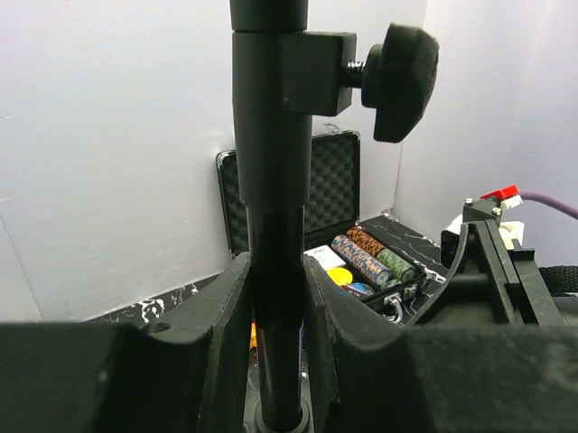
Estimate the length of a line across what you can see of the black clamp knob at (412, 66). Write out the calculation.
Actual size ~ 2.0 cm
Opposite edges: (369, 106), (437, 44)
Size in the image = sqrt((437 - 369)**2 + (106 - 44)**2) = 92 px
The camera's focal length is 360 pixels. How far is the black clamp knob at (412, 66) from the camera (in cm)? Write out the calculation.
Distance = focal length * actual size / size in the image = 360 * 2.0 / 92 = 7.8 cm
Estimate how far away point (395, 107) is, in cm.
8.2
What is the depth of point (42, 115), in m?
0.461
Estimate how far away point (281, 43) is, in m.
0.082
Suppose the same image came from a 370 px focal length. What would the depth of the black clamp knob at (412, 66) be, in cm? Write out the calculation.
Distance = focal length * actual size / size in the image = 370 * 2.0 / 92 = 8.0 cm
